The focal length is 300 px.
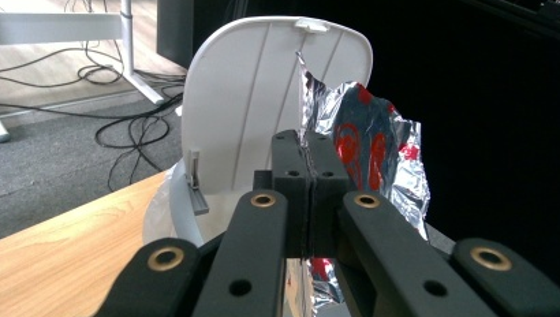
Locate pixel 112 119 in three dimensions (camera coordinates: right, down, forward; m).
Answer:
(-0.878, -0.204, 1.545)

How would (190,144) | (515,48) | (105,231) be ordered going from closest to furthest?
(190,144) → (105,231) → (515,48)

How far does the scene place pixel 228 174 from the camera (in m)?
0.248

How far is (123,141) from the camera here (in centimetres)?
145.1

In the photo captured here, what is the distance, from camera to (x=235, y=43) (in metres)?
0.185

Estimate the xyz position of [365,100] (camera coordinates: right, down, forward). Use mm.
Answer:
(42, -29, 146)

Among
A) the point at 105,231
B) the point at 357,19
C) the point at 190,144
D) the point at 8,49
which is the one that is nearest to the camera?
the point at 190,144

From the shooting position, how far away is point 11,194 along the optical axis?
3.545 feet

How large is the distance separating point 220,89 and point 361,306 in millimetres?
163

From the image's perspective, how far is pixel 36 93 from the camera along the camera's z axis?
5.003 ft

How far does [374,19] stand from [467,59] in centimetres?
31.3

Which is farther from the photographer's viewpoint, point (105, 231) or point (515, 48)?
point (515, 48)

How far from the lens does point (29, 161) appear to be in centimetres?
120.7

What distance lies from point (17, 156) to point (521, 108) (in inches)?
71.20

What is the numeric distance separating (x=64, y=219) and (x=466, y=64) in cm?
103.4

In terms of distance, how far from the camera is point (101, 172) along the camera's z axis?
127.0cm

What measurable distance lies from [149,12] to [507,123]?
9.791 ft

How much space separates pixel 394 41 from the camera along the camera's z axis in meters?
0.971

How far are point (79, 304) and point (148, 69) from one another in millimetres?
1953

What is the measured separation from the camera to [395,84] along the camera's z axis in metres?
1.020

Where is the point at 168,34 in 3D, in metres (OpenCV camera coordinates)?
(-0.724, -0.804, 1.921)

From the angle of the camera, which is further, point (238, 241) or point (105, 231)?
point (105, 231)

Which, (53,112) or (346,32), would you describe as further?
(53,112)
